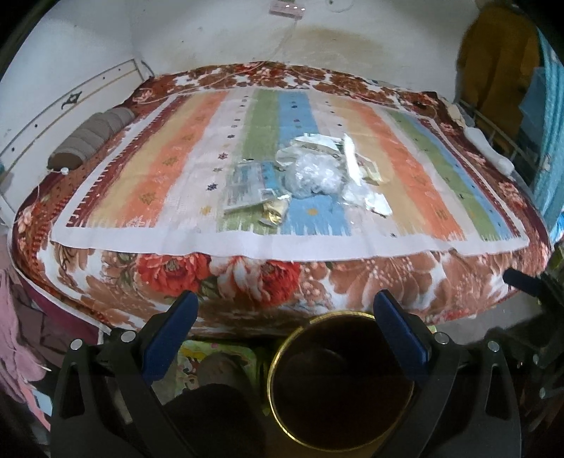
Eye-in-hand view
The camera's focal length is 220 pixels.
how far away is pixel <355, 295> from the camera in this shot
Measure in m.
=> 0.318 m or so.
how far away is pixel <244, 96> from the camera in this shot
Measure in m.
=> 0.764 m or so.
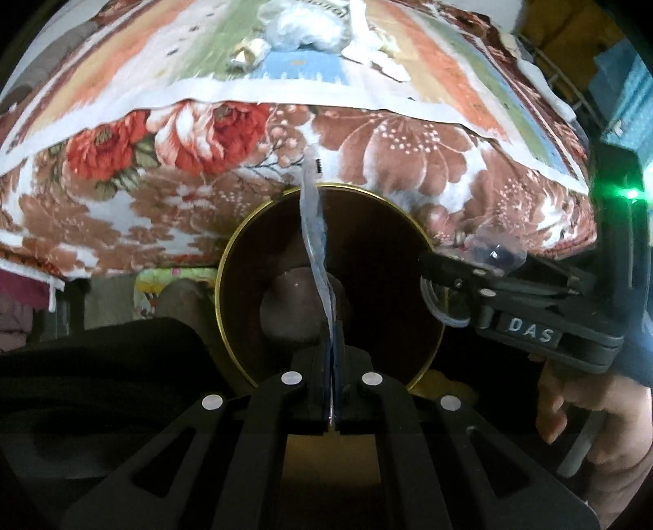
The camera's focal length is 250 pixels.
how far away is pixel <185, 314> from the camera in this shot
Measure in m.
=> 0.374 m or so.
how far away is pixel <151, 115> from the camera in this shot
Measure in m.
=> 0.173 m or so.
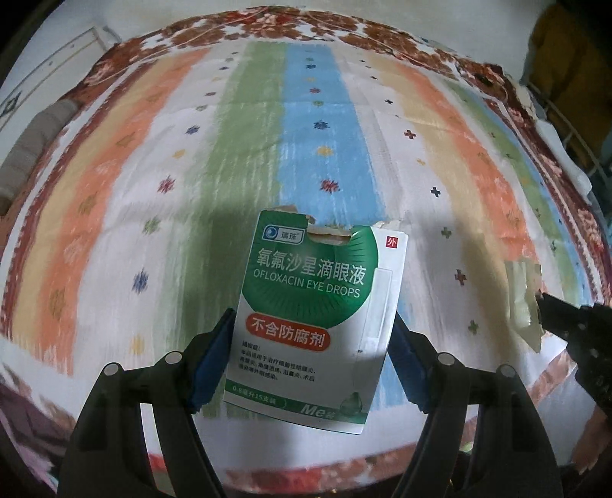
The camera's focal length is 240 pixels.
how far away is pixel <216, 71> from the camera in this shot
Measure in m.
=> 0.369 m or so.
how far away is pixel <463, 92> from the camera in this shot
Measure in m.
=> 0.527 m or so.
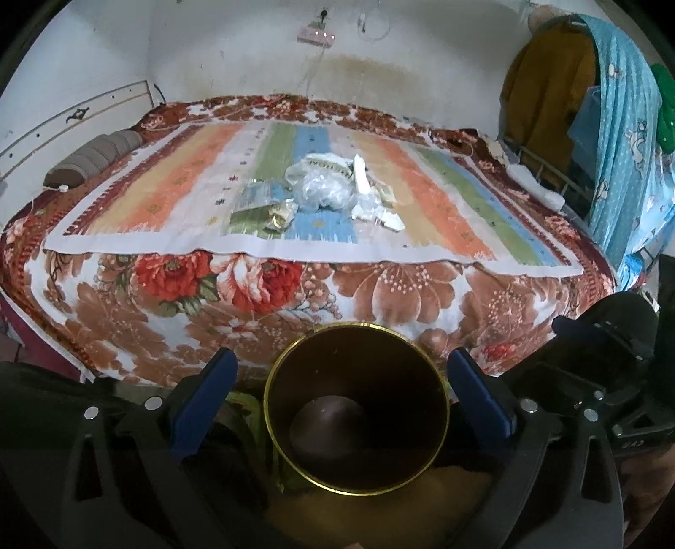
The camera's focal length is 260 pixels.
how far away is pixel <203, 300> from the camera in this shot
Measure in m.
=> 0.334 m or so.
how far away is pixel <527, 182> from the camera in this shot
Measure in m.
=> 0.993 m or so.
